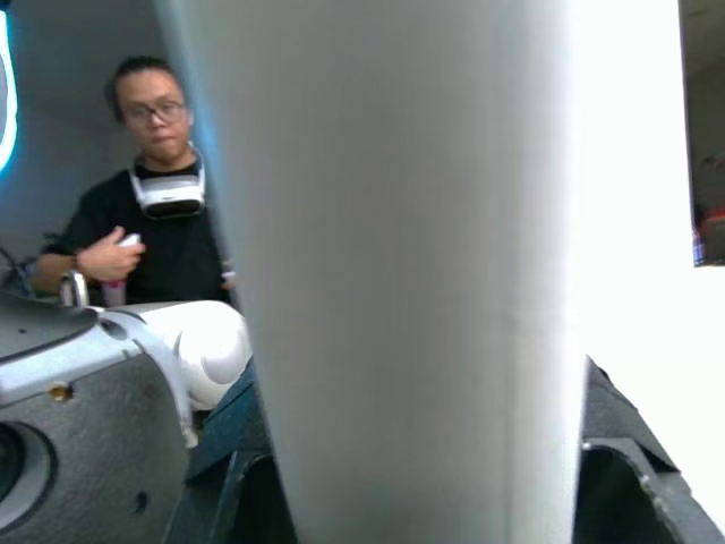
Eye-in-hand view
Along the camera's viewing axis, pixel (402, 179) is 4.5 cm out.
Pixel (537, 366) and pixel (525, 41) sit about 3.4 cm from each other.
The estimated distance from pixel (537, 296) to pixel (478, 331) is 0.7 cm.
Pixel (497, 410) is at a depth of 5.3 cm.
distance from pixel (497, 410) to pixel (401, 282) is roughly 1.9 cm
